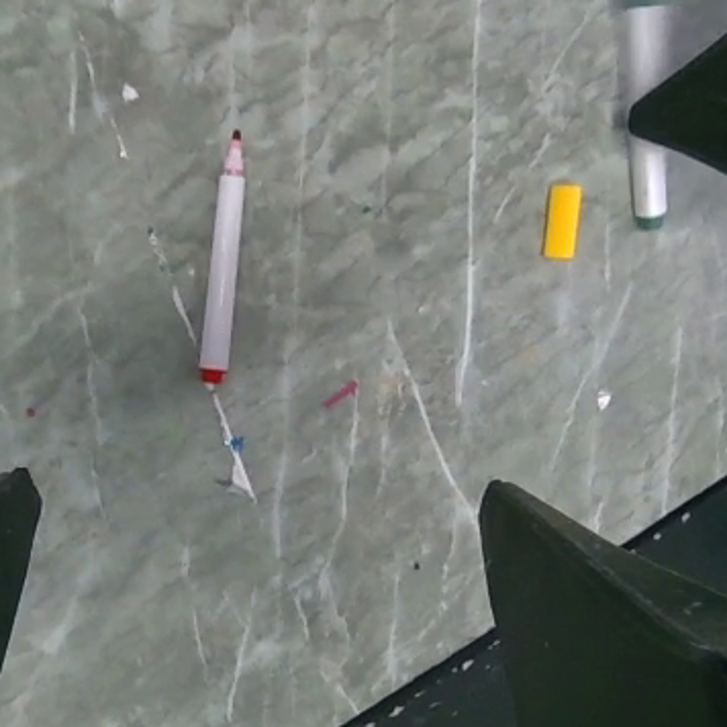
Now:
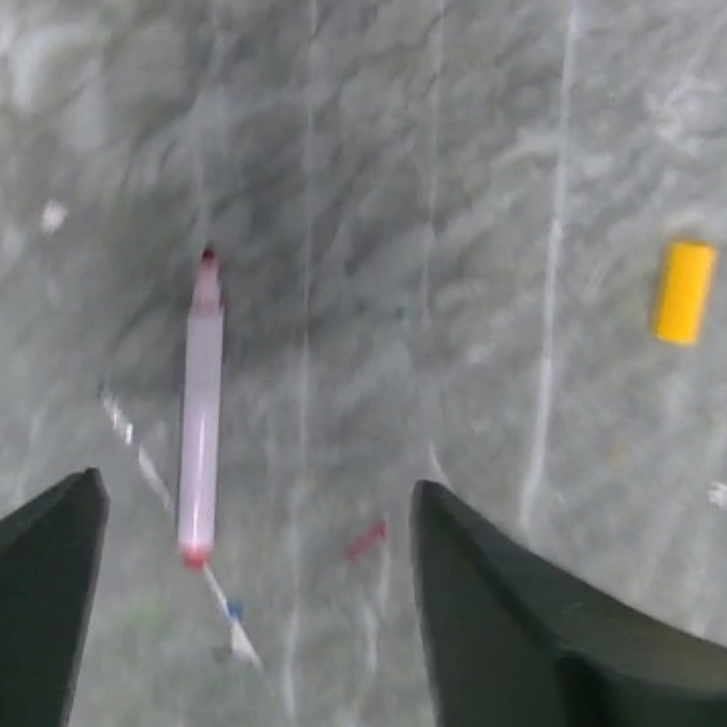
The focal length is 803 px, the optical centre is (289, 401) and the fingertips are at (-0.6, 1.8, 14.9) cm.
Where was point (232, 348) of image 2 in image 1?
[248, 213]
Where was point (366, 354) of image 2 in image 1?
[342, 237]
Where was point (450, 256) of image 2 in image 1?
[400, 172]
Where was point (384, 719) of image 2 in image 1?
[353, 572]
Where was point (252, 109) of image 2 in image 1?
[269, 43]
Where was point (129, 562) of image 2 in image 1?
[157, 385]
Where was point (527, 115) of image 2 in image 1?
[450, 80]
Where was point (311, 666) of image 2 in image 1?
[295, 509]
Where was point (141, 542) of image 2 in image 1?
[168, 368]
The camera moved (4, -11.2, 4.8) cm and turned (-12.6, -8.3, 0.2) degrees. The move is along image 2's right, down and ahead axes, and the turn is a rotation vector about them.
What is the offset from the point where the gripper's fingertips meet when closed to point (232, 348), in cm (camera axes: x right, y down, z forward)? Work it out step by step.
In image 1: (248, 213)
Lens distortion: small
Without the rotation = (248, 213) rotated by (12.6, 8.3, -0.2) degrees = (365, 12)
Parallax in y = 12 - 348 = -336 px
Pixels from centre = 12 - 401 = -389 px
Depth = (focal length * move down - pixels from centre * move ahead) / parallax = (803 * (-11.2) - (-389) * 4.8) / (-336) = (-8993.6 - (-1867.2)) / (-336) = -7126.4 / (-336) = 21.2 cm
Right of the camera = (x - centre x) * depth / focal length = (232 - 289) * 21.2 / 803 = -1.5 cm
Down from the camera = (y - centre y) * depth / focal length = (348 - 401) * 21.2 / 803 = -1.4 cm
From the fingertips = (right, down, depth) - fingertips = (-1.5, -1.4, 21.2) - (-0.6, 1.8, 14.9) = (-0.9, -3.2, 6.3) cm
Between the fingers? no
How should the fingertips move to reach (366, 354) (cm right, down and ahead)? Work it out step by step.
In image 1: (342, 237)
Lens distortion: small
Without the rotation = (342, 237) rotated by (12.6, 8.3, -0.2) degrees = (469, 34)
Parallax in y = 34 - 354 = -320 px
Pixels from centre = 34 - 401 = -367 px
Depth = (focal length * move down - pixels from centre * move ahead) / parallax = (803 * (-11.2) - (-367) * 4.8) / (-320) = (-8993.6 - (-1761.6)) / (-320) = -7232 / (-320) = 22.6 cm
Right of the camera = (x - centre x) * depth / focal length = (366 - 289) * 22.6 / 803 = 2.2 cm
Down from the camera = (y - centre y) * depth / focal length = (354 - 401) * 22.6 / 803 = -1.3 cm
From the fingertips = (right, down, depth) - fingertips = (2.2, -1.3, 22.6) - (-0.6, 1.8, 14.9) = (2.8, -3.1, 7.7) cm
Between the fingers? no
